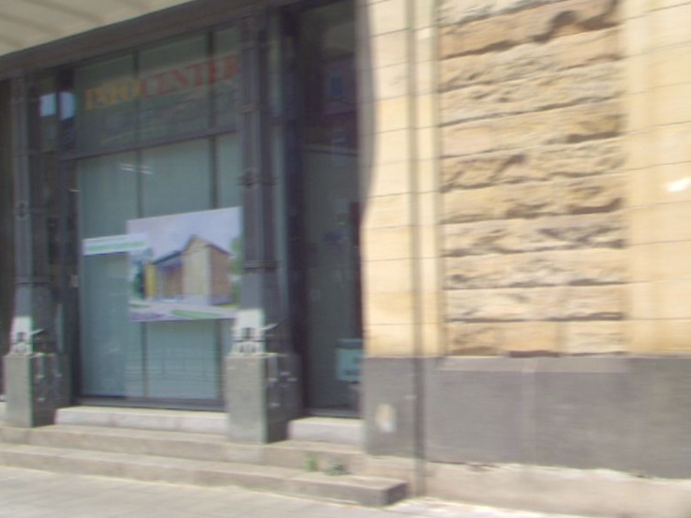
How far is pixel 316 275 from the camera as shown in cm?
933

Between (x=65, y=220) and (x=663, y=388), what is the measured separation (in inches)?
291

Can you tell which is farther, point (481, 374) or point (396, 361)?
point (396, 361)

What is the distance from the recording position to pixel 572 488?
596cm

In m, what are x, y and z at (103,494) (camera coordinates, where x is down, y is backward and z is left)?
(1.86, -7.91, 1.92)

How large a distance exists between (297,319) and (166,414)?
168cm

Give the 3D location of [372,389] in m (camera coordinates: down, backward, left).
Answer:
(0.96, -7.09, -0.22)

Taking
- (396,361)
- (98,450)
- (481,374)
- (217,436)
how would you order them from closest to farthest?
(481,374) < (396,361) < (217,436) < (98,450)

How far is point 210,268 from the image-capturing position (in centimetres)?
932

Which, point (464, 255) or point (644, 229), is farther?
point (464, 255)

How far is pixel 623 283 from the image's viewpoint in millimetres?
5862

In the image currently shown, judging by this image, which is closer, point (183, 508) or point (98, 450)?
point (183, 508)

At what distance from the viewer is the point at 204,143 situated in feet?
31.8

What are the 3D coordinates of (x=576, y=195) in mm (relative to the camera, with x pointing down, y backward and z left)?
(-426, -6115, -1559)

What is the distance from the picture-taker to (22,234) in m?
10.6

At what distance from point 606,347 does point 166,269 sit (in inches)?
205

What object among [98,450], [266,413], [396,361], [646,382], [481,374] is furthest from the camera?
[98,450]

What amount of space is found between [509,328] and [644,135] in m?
1.62

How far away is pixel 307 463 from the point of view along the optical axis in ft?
24.6

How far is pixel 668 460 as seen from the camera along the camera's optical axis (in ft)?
17.9

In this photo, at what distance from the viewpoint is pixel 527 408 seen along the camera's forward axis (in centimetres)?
623

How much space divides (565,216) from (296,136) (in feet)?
10.6

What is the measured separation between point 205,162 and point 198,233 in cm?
72
